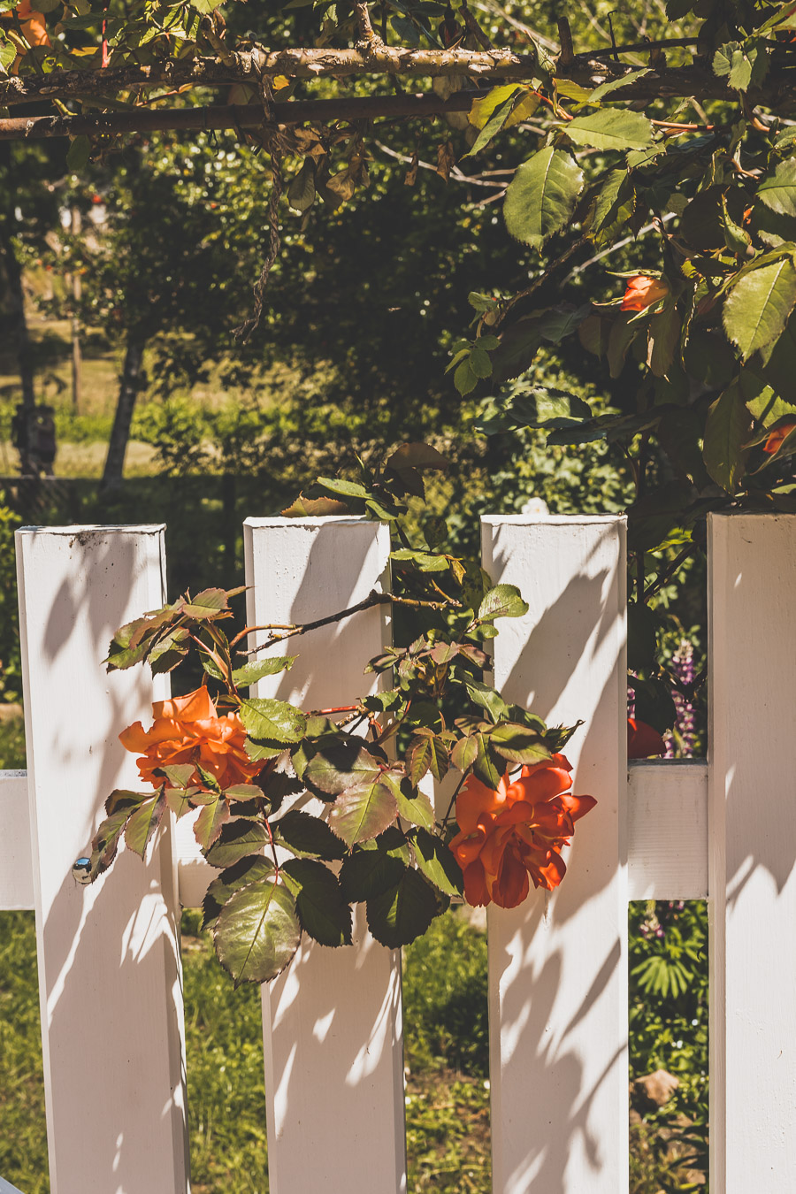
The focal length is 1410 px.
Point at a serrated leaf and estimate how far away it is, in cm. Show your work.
Pixel: (727, 439)
Edge pixels: (723, 488), (731, 382)
Apparent size = sqrt((731 - 723)^2 + (488 - 382)^2) = 106 px
Physical size: about 6.3 cm
Depth = focal length * physical size / apparent size = 1410 * 6.3 / 106 = 83.8 cm
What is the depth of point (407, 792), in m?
0.85
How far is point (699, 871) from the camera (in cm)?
98.3
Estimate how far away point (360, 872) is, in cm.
86.7
